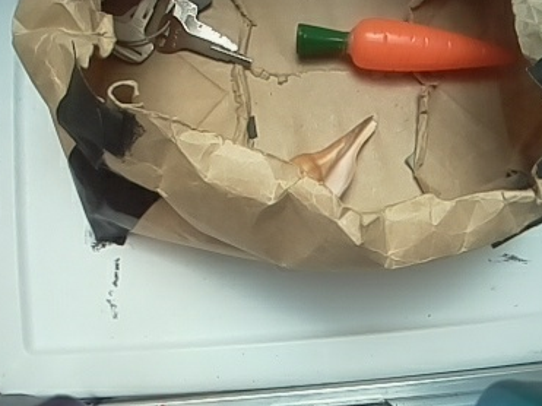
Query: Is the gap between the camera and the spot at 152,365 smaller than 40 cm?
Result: Yes
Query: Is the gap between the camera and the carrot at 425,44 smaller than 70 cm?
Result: Yes
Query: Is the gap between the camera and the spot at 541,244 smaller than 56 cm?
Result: Yes
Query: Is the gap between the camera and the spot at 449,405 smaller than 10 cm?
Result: No
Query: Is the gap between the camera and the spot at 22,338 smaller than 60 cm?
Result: Yes
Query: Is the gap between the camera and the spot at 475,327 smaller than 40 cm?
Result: Yes
